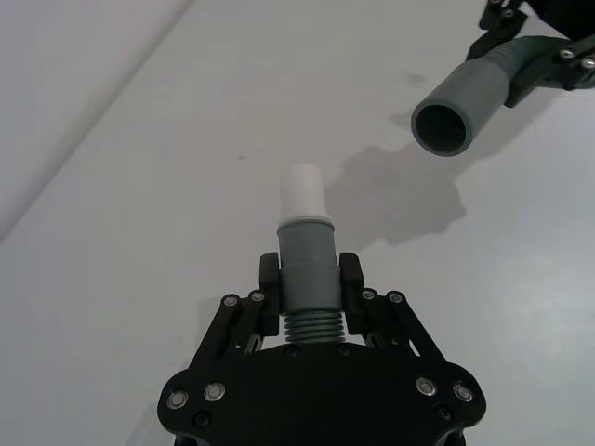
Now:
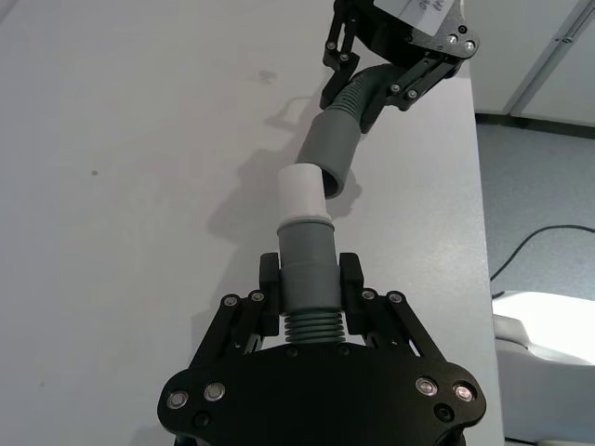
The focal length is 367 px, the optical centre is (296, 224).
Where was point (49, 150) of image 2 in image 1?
[226, 141]
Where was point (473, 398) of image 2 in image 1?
on the gripper
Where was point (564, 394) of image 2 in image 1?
out of view
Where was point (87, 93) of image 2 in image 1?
[262, 91]
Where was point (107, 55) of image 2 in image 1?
[281, 56]
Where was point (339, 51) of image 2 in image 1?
moved
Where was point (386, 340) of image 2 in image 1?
on the gripper
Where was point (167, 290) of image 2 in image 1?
hidden
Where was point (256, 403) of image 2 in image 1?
on the gripper
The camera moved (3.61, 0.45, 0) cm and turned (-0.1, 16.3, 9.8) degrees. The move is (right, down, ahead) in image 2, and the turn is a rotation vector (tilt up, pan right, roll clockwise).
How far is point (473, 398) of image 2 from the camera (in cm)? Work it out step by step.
In image 1: it moves with the camera, so can't triangulate
Depth ≈ 9.9 cm
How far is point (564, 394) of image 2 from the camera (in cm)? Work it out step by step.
In image 1: out of view, so can't triangulate
Depth ≈ 60.5 cm
